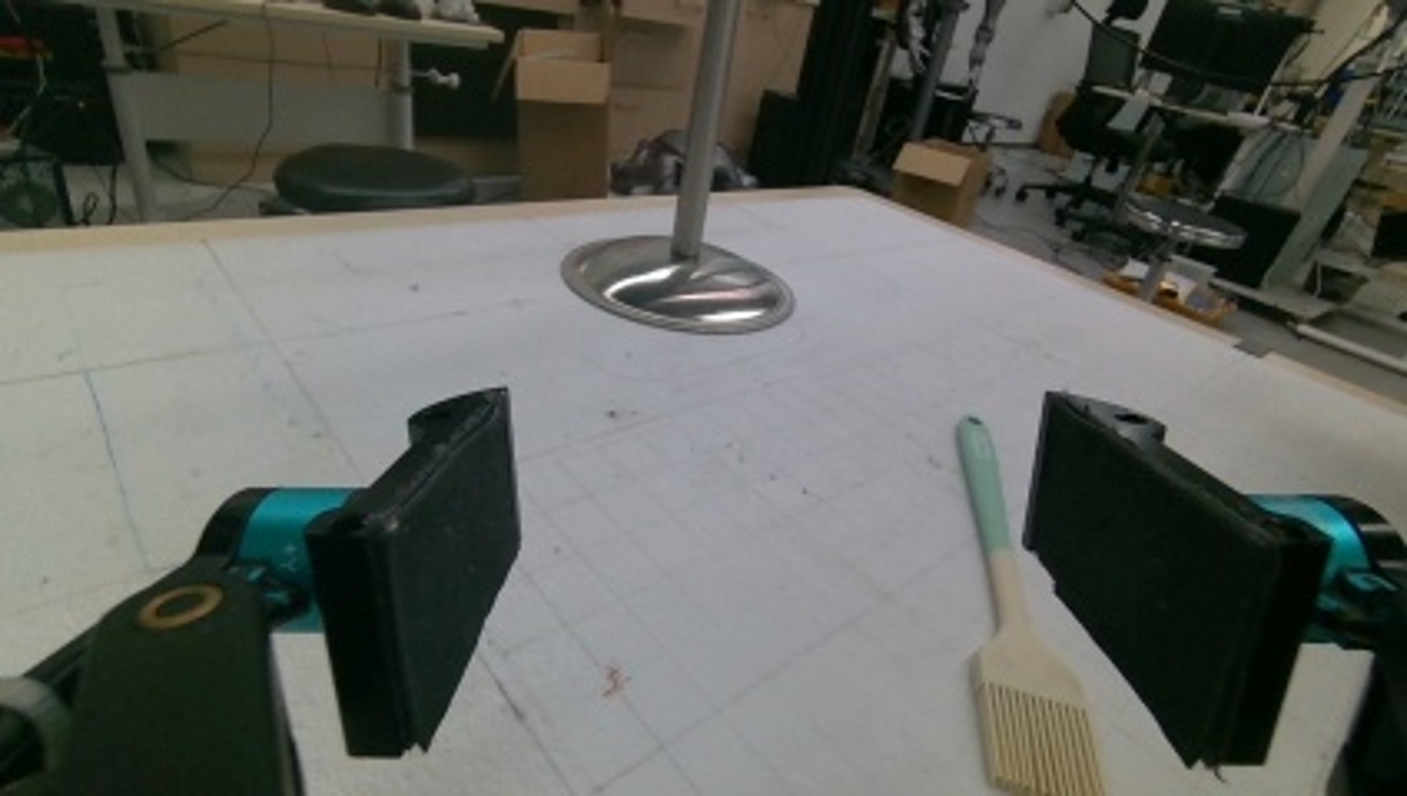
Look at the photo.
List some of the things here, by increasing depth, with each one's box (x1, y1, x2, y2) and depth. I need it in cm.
1. metal stand: [561, 0, 793, 332]; 43.7 cm
2. black round stool: [275, 143, 475, 212]; 115.4 cm
3. metal stand: [96, 7, 159, 222]; 149.6 cm
4. metal stand: [382, 40, 415, 149]; 191.4 cm
5. black round stool: [1125, 192, 1244, 302]; 198.2 cm
6. cardboard box: [504, 30, 611, 202]; 211.7 cm
7. cardboard box: [1102, 272, 1238, 325]; 254.5 cm
8. cardboard box: [611, 17, 700, 93]; 270.1 cm
9. cardboard box: [611, 86, 690, 163]; 281.5 cm
10. cardboard box: [893, 139, 989, 226]; 282.7 cm
11. black computer monitor: [1142, 0, 1314, 93]; 310.9 cm
12. metal stand: [909, 0, 966, 143]; 349.1 cm
13. black office chair: [1015, 23, 1145, 226]; 362.2 cm
14. cardboard box: [1035, 93, 1075, 159]; 421.9 cm

